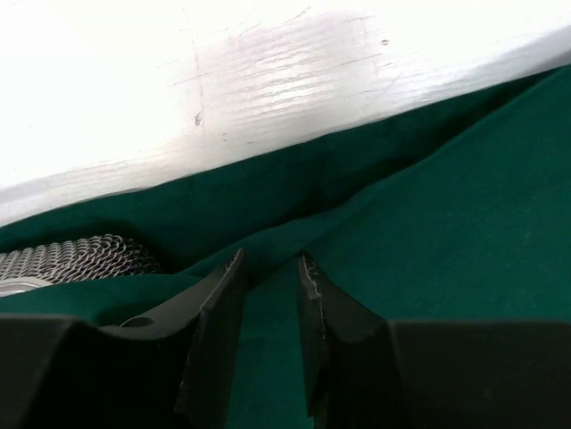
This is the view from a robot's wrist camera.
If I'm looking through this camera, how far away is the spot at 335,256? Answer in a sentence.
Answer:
The depth of the spot at 335,256 is 17.8 centimeters.
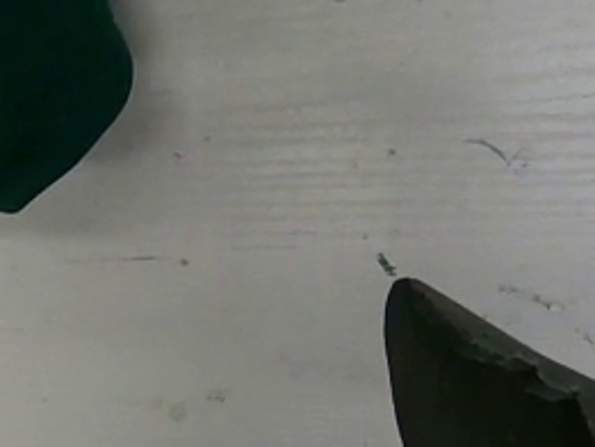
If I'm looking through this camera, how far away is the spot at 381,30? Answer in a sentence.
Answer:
The depth of the spot at 381,30 is 24.6 centimeters.
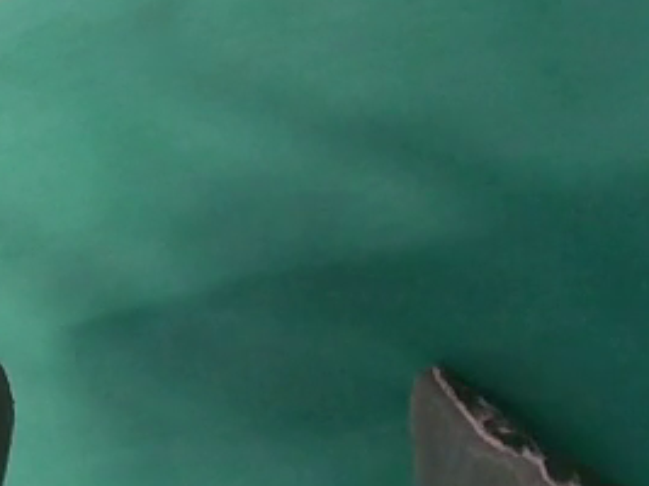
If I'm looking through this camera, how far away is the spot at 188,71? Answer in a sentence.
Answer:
The depth of the spot at 188,71 is 15.7 centimeters.
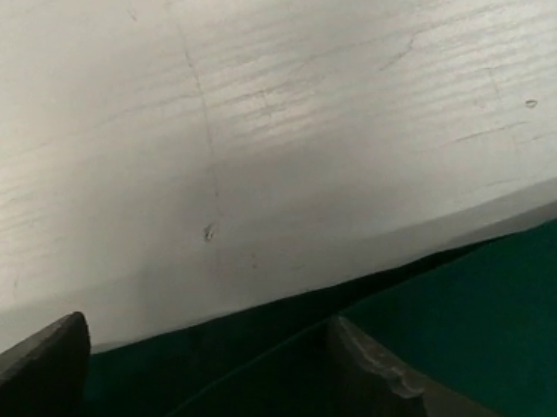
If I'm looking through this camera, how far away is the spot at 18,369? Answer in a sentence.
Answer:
The depth of the spot at 18,369 is 9.8 centimeters.
